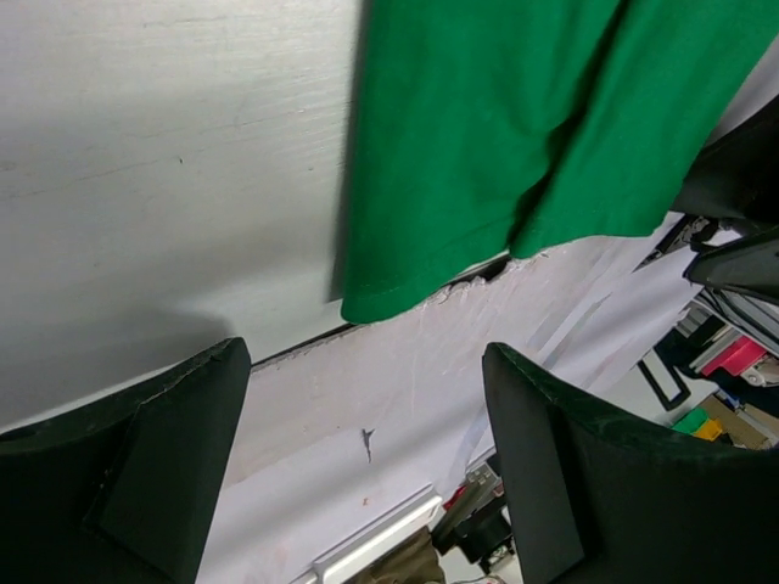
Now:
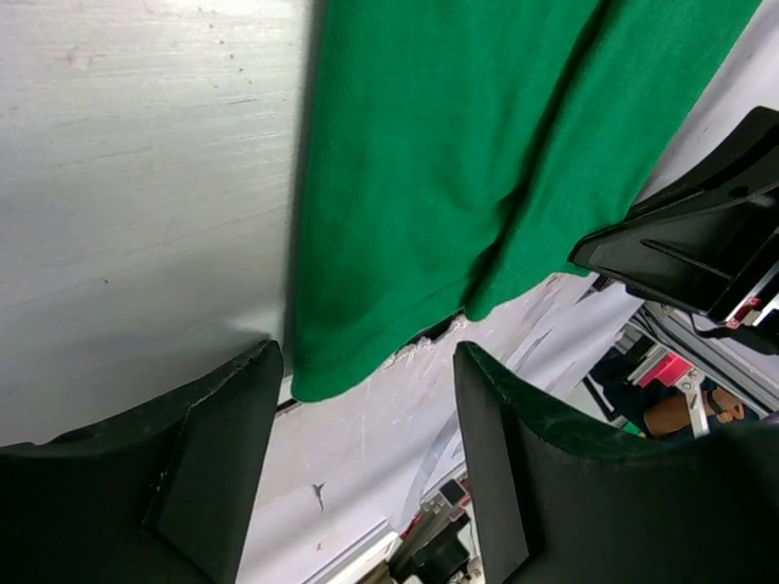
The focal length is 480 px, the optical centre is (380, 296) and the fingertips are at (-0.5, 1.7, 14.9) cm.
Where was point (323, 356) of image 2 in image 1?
[375, 272]
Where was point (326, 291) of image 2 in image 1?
[379, 197]
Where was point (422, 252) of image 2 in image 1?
[477, 173]
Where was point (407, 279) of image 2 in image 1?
[460, 201]
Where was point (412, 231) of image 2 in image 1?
[468, 144]
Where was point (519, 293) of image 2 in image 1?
[570, 238]
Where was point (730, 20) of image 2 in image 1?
out of view
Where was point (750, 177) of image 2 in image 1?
out of view
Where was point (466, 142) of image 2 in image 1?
[526, 43]
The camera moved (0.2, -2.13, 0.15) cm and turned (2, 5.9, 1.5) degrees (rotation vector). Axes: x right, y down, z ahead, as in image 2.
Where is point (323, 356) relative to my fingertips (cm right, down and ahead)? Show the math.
Same point in image 1: (375, 272)
Lens distortion: small
With the camera's turn undone = (375, 272) rotated by (-2, -5.9, -1.5) degrees = (325, 289)
Parallax in y = 289 - 356 = -67 px
Pixels from centre = 289 - 296 = -7 px
Depth = (focal length × move down - pixels from centre × move ahead) / parallax = (480 × (-2.13) - (-7) × 0.15) / (-67) = (-1022.4 - (-1.05)) / (-67) = -1021.35 / (-67) = 15.2 cm
Right of the camera = (x - centre x) × depth / focal length = (323 - 380) × 15.2 / 480 = -1.8 cm
Down from the camera = (y - centre y) × depth / focal length = (356 - 296) × 15.2 / 480 = 1.9 cm
Offset = (right, down, depth) - fingertips = (-1.8, 1.9, 15.2) - (-0.5, 1.7, 14.9) = (-1.3, 0.2, 0.3) cm
Between the fingers? yes
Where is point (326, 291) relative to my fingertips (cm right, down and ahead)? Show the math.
Same point in image 1: (379, 197)
Lens distortion: small
With the camera's turn undone = (379, 197) rotated by (-2, -5.9, -1.5) degrees = (327, 215)
Parallax in y = 215 - 291 = -76 px
Pixels from centre = 215 - 296 = -81 px
Depth = (focal length × move down - pixels from centre × move ahead) / parallax = (480 × (-2.13) - (-81) × 0.15) / (-76) = (-1022.4 - (-12.15)) / (-76) = -1010.25 / (-76) = 13.3 cm
Right of the camera = (x - centre x) × depth / focal length = (326 - 380) × 13.3 / 480 = -1.5 cm
Down from the camera = (y - centre y) × depth / focal length = (291 - 296) × 13.3 / 480 = -0.1 cm
Offset = (right, down, depth) - fingertips = (-1.5, -0.1, 13.3) - (-0.5, 1.7, 14.9) = (-1.0, -1.8, -1.6) cm
Between the fingers? no
